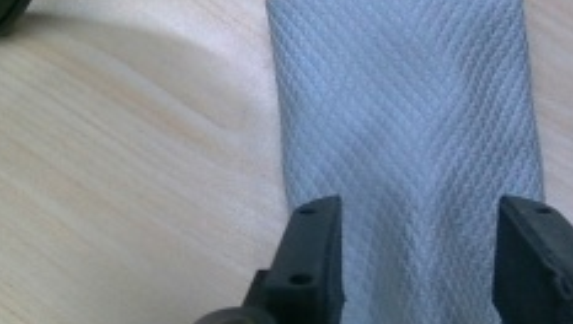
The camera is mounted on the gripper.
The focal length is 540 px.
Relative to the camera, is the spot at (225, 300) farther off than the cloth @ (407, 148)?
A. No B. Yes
B

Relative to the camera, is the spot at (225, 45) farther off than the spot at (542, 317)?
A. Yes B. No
A

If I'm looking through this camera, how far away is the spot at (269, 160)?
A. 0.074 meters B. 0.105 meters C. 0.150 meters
C

